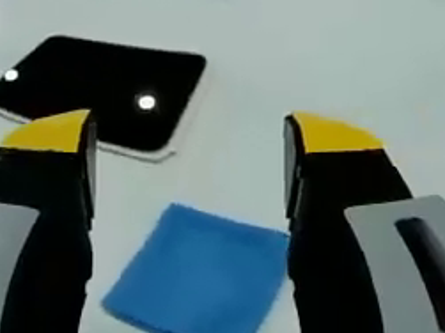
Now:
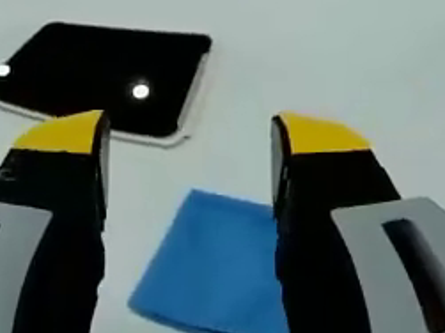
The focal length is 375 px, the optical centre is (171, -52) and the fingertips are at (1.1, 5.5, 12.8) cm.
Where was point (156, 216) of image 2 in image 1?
[137, 226]
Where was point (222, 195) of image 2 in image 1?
[200, 210]
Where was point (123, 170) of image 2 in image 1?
[109, 181]
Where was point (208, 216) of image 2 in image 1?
[186, 230]
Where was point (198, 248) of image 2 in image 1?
[175, 258]
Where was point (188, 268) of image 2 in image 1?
[162, 276]
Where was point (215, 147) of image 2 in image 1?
[200, 164]
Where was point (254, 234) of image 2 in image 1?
[228, 249]
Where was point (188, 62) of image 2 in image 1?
[185, 80]
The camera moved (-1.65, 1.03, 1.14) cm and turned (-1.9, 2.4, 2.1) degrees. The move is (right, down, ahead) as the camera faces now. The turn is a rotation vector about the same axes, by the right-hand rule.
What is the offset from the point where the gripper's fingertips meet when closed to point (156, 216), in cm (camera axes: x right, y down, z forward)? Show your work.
In image 1: (137, 226)
Lens distortion: too large to triangulate
Depth ≈ 21.1 cm
Right of the camera ≈ -1.0 cm
Down from the camera ≈ 18.6 cm
Offset = (right, down, depth) − fingertips = (-1.0, 18.6, 21.1) − (1.1, 5.5, 12.8) = (-2.1, 13.1, 8.3) cm
Between the fingers? no
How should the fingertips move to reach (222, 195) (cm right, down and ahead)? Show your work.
In image 1: (200, 210)
Lens distortion: noticeable, but triangulation still works here
Corrected for the turn = (200, 210) rotated by (1.9, -2.4, -2.1) degrees = (193, 190)
Disparity in x = 193 − 222 = -29 px
Pixels from centre = 193 − 171 = 22 px
Depth = (focal length × move right − pixels from centre × move ahead) ÷ disparity = (375 × (-1.65) − 22 × 1.14) ÷ (-29) = (-618.75 − 25.08) ÷ (-29) = -643.83 ÷ (-29) = 22.2 cm
Right of the camera ≈ 3.6 cm
Down from the camera ≈ 17.5 cm
Offset = (right, down, depth) − fingertips = (3.6, 17.5, 22.2) − (1.1, 5.5, 12.8) = (2.5, 12.0, 9.4) cm
Between the fingers? no
